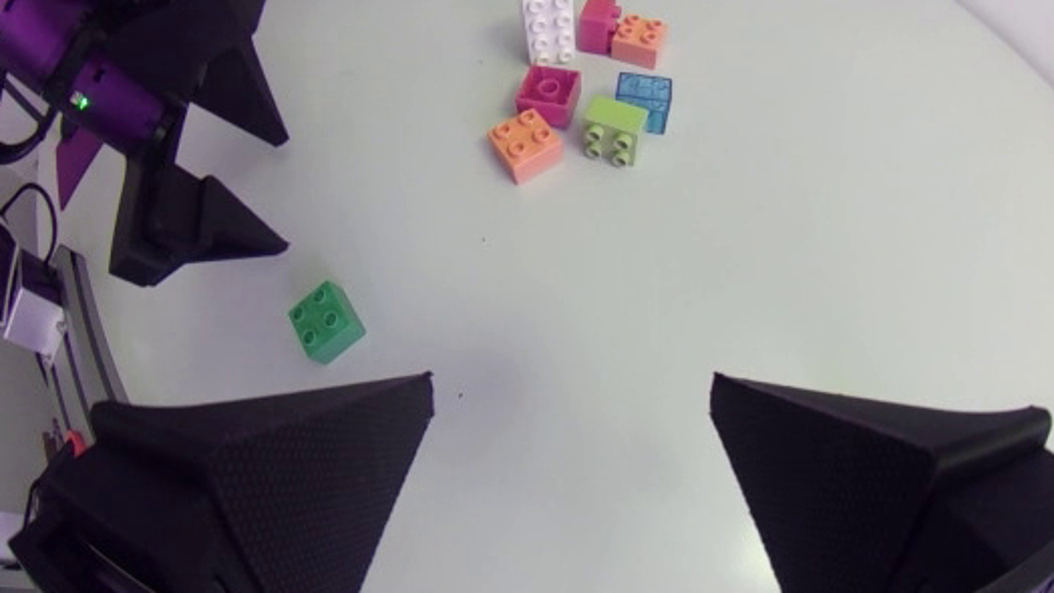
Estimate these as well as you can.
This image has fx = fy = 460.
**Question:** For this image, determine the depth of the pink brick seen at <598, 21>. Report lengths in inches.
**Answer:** 10.5 inches

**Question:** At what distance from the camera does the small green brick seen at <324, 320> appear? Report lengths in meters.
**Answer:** 0.207 meters

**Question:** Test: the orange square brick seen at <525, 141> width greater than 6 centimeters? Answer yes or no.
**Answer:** no

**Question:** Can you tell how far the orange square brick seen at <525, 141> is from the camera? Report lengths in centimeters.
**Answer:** 24.5 centimeters

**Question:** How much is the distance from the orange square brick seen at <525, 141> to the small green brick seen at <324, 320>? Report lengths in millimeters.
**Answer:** 144 millimeters

